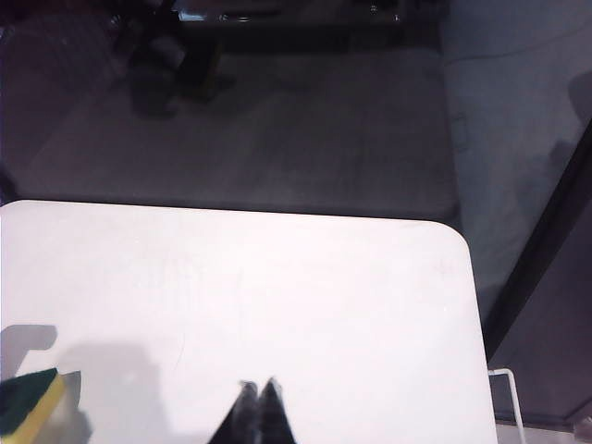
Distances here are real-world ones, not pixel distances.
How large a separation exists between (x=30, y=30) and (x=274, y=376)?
1.518 ft

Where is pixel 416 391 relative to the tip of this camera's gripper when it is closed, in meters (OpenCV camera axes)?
(0.130, 0.143, 0.348)

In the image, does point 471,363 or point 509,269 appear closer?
point 471,363

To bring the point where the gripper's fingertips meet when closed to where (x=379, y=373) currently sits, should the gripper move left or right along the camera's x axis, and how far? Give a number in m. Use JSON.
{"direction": "right", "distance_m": 0.094}

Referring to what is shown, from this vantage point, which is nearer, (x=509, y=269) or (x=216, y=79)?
(x=216, y=79)

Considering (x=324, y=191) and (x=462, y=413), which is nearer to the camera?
(x=462, y=413)

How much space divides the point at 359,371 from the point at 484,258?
12.24 inches

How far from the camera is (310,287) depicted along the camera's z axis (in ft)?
1.76

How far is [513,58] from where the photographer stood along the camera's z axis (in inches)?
16.37

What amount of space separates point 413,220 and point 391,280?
10.7 centimetres

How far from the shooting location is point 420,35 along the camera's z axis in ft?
1.34

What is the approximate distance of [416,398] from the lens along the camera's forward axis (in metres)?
0.44

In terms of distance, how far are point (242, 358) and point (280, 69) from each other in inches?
12.78

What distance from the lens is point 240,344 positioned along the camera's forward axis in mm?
493

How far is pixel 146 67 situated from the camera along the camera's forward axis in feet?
1.56

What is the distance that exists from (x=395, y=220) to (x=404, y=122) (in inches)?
6.32

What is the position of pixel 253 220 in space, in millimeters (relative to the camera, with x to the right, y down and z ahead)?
(-70, 0, 618)

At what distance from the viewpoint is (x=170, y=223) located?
24.66 inches

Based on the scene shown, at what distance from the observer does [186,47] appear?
450 mm

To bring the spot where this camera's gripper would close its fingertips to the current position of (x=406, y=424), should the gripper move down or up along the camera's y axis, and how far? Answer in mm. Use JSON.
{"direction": "down", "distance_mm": 167}

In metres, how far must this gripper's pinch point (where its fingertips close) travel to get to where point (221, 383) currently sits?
0.40

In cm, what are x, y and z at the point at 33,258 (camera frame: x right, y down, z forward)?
(-37.9, 5.4, 59.9)

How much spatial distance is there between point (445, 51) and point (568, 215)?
0.879 feet

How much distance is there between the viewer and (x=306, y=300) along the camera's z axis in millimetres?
525

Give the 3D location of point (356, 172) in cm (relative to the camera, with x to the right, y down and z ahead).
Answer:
(7.3, -6.3, 55.4)
